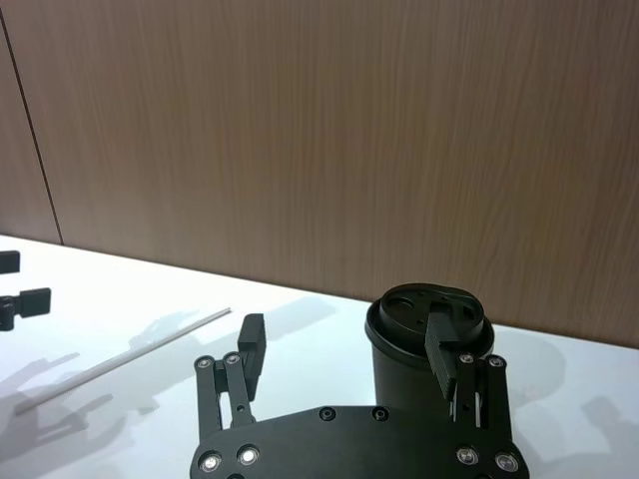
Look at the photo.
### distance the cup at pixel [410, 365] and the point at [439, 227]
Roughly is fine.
about 8 inches

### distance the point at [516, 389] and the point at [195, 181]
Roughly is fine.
about 17 inches

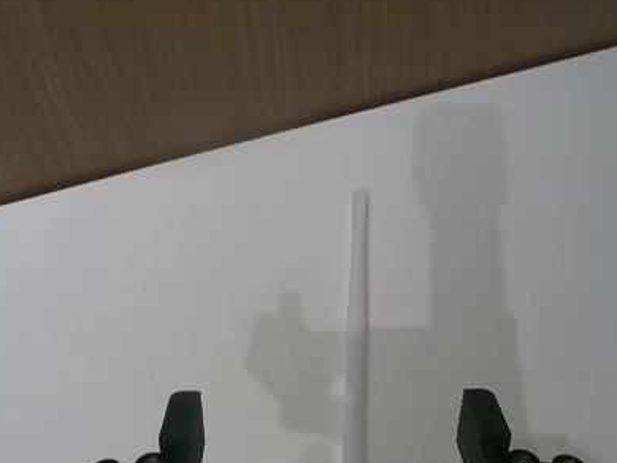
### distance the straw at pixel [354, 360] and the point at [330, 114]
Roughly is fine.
about 7 inches

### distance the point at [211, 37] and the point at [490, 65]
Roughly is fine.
about 8 inches

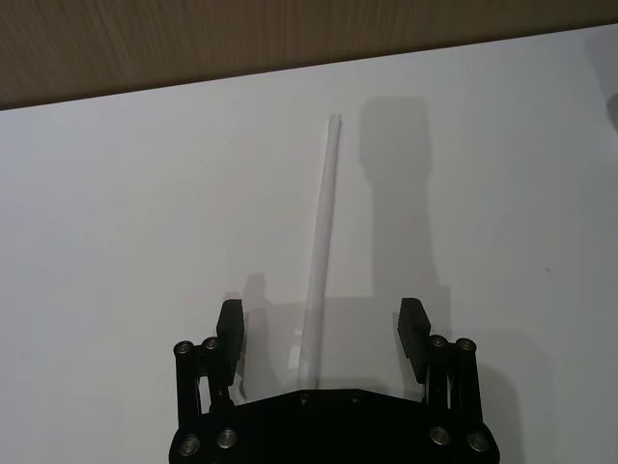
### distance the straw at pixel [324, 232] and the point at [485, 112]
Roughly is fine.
about 7 inches

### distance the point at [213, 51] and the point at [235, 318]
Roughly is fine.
about 9 inches

